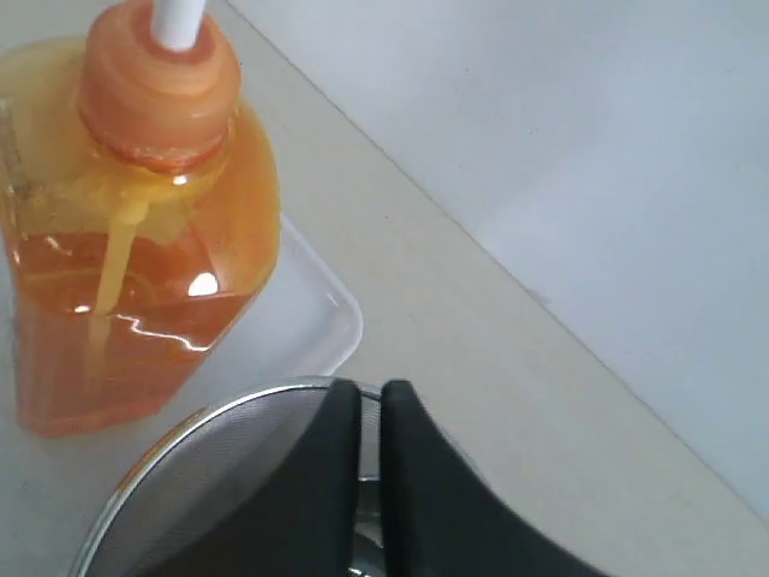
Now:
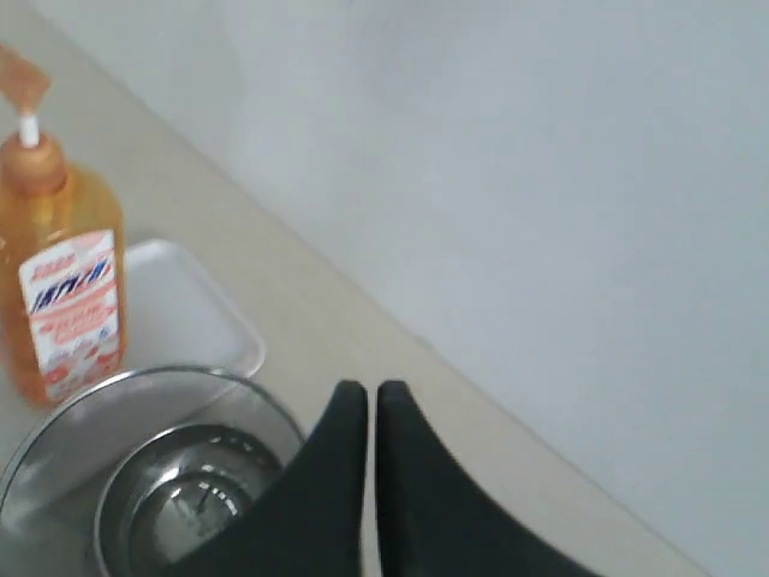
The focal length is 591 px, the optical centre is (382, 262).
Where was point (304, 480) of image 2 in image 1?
on the gripper
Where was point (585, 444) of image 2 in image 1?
[727, 428]
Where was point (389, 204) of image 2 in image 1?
[546, 103]
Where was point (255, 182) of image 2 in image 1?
[293, 27]
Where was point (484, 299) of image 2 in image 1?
[659, 255]
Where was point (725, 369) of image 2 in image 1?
out of view
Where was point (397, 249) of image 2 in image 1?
[532, 167]
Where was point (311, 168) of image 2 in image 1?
[410, 23]
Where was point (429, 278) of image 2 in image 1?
[574, 213]
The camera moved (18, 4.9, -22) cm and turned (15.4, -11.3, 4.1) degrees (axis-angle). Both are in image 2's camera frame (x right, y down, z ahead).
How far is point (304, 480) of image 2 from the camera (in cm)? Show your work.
Match in image 1: it moves with the camera, so can't triangulate
Depth by eye ≈ 8.0 cm
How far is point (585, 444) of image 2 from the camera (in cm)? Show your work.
Match in image 1: (727, 428)
Lens distortion: small
With the camera's turn undone = (727, 428) rotated by (-15.4, 11.3, -4.1) degrees = (992, 627)
Shift in x = 992 - 585 = 407 px
Pixels from centre = 992 - 382 = 610 px
Depth = (focal length · move right - pixels from centre · move ahead) / shift = (591 · 18 - 610 · (-22)) / 407 = (10638 - (-13420)) / 407 = 24058 / 407 = 59.1 cm
